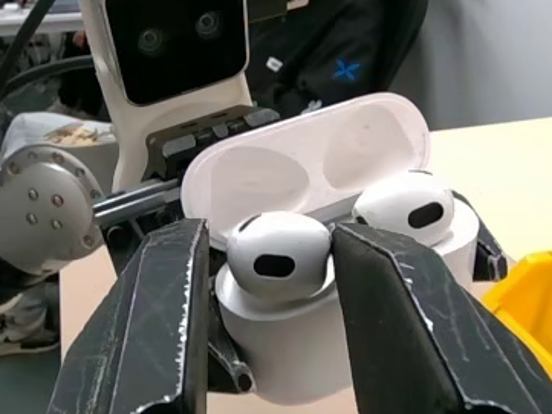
> When you look at this picture and think about how far things are from the camera, which would you say is nearer, point (343, 284) or point (207, 129)? Reply in plain English.
Between point (343, 284) and point (207, 129), the lens is nearest to point (343, 284).
> Which is at less depth: point (118, 64) or point (156, 301)? Reply in plain English.
Comparing how far point (118, 64) and point (156, 301) are from the camera, the nearer is point (156, 301).
> how far point (207, 129) from point (297, 347)
No need to be exact. Reply in plain English.
The Euclidean distance from point (207, 129) to point (297, 347) measures 3 inches.
> What's the distance between point (343, 284) and point (118, 64)? No need to be exact. Reply in plain English.
A string stretched from point (343, 284) to point (118, 64) would measure 4 inches.
> Depth reading at point (291, 272)? No need to be exact. Reply in plain English.
Point (291, 272) sits 4 inches from the camera.
> Along the viewing direction, how far away is point (246, 214)? No need to be exact. Reply in plain English.
Point (246, 214) is at a depth of 5 inches.
